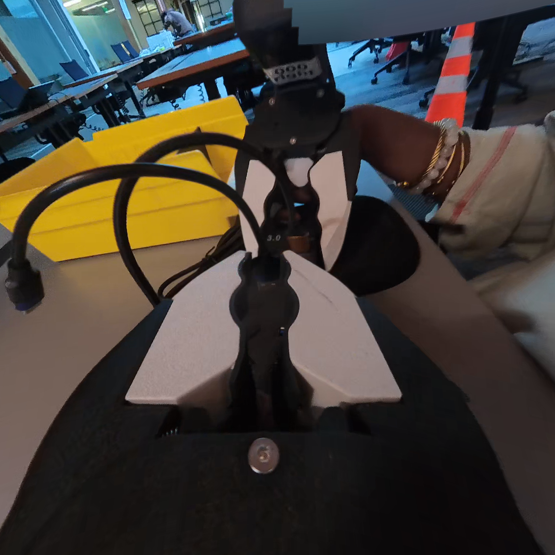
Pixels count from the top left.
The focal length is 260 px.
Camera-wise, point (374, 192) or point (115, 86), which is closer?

Should be point (374, 192).

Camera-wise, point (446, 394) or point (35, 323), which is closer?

Should be point (446, 394).

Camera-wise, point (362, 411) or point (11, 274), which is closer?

Should be point (362, 411).

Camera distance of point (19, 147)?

Roughly 4228 millimetres.

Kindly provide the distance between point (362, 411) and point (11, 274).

I'd say 113 millimetres.

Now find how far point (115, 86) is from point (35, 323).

Close to 4450 millimetres.

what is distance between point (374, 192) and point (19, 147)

The distance is about 6294 millimetres.

